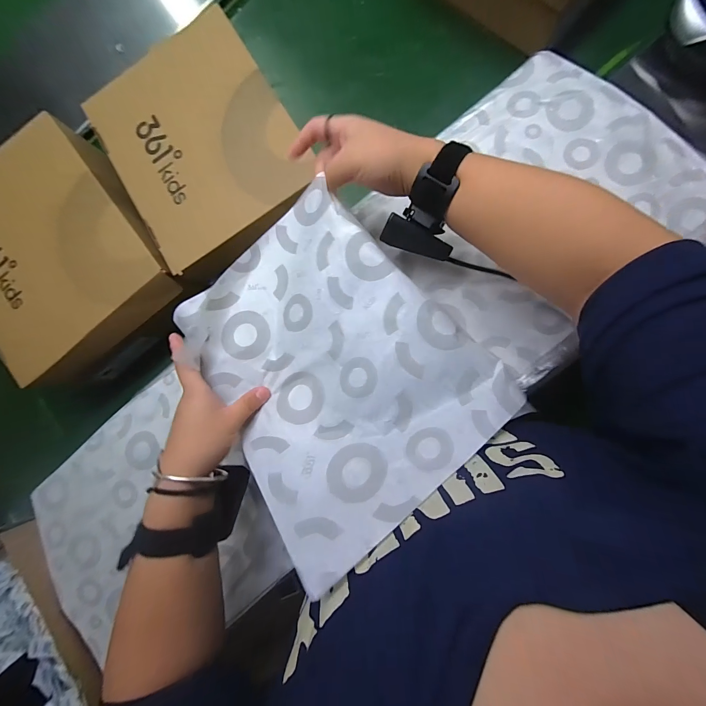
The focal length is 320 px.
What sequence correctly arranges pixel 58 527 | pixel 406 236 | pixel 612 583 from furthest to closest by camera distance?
pixel 58 527 → pixel 406 236 → pixel 612 583

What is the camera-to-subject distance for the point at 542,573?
15.8 centimetres

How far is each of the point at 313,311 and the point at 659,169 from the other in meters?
0.393

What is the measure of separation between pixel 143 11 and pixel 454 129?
1.934ft

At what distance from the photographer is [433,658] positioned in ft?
0.495

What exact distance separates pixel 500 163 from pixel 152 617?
1.461 feet

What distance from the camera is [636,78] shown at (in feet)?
1.531

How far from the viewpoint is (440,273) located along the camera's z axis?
36.8cm

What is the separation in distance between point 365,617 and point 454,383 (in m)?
0.172

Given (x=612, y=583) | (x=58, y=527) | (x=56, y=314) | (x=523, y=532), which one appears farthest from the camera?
(x=56, y=314)

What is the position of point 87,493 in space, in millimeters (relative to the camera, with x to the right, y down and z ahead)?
(-328, 174, 395)

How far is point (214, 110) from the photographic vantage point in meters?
0.409

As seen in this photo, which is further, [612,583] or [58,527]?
[58,527]

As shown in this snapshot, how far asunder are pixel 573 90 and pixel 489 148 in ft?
0.351

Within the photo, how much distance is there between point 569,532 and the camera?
16.4cm

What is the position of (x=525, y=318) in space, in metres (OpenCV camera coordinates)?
(0.190, -0.038, 0.352)

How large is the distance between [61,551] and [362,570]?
1.350 feet

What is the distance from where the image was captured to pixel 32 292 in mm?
425

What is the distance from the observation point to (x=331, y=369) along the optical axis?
0.956ft

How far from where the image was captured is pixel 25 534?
0.396 metres

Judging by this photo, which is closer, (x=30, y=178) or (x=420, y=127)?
(x=30, y=178)

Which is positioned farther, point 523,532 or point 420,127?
point 420,127

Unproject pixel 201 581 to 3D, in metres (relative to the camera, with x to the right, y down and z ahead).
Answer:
(-0.127, 0.191, 0.268)
